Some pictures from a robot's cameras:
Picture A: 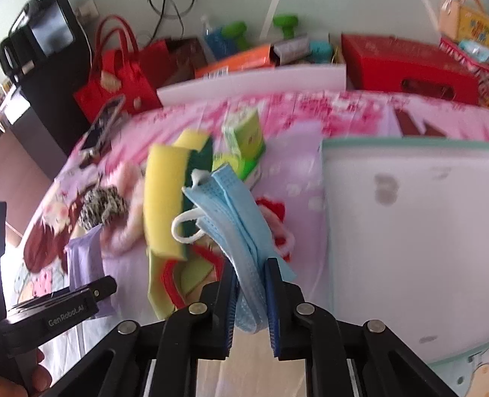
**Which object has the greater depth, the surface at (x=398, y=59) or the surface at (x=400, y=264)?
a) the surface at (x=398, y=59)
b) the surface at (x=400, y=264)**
a) the surface at (x=398, y=59)

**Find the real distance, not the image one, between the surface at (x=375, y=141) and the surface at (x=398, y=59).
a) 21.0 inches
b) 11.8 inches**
b) 11.8 inches

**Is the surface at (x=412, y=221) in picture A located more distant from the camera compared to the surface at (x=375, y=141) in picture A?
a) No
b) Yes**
a) No

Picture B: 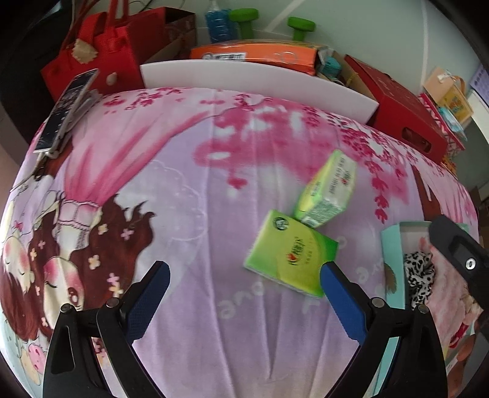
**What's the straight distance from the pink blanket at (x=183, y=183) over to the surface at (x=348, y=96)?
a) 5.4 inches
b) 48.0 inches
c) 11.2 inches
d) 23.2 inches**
c) 11.2 inches

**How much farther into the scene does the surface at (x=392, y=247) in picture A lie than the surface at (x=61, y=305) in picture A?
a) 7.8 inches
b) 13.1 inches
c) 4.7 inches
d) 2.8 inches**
d) 2.8 inches

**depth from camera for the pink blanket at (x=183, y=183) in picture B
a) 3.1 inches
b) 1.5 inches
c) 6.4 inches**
c) 6.4 inches

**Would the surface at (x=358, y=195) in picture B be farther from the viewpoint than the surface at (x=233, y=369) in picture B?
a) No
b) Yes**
b) Yes

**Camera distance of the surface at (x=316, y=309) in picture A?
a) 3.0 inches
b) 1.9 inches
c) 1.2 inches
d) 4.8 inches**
a) 3.0 inches

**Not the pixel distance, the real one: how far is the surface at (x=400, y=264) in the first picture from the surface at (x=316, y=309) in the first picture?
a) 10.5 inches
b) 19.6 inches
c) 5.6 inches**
c) 5.6 inches

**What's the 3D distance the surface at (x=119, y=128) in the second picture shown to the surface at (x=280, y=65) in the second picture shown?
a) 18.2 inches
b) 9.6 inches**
b) 9.6 inches

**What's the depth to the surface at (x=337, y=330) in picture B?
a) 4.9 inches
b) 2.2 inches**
a) 4.9 inches

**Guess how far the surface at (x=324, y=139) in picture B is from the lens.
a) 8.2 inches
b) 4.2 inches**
a) 8.2 inches

